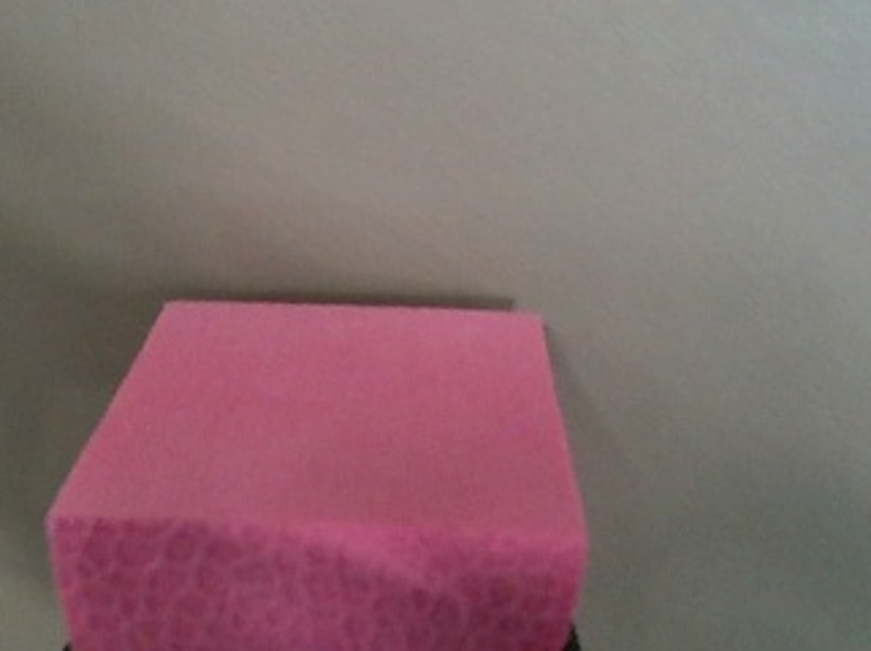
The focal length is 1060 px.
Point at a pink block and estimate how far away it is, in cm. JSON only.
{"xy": [318, 533], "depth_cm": 11.5}
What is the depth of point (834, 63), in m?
0.156
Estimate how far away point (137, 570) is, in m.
0.117
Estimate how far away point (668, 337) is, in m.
0.172
